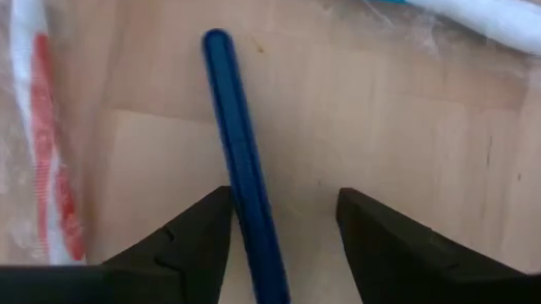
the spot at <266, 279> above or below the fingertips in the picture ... below
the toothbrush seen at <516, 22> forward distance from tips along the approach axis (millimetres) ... 9
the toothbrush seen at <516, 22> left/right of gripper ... right
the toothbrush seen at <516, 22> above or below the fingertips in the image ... above
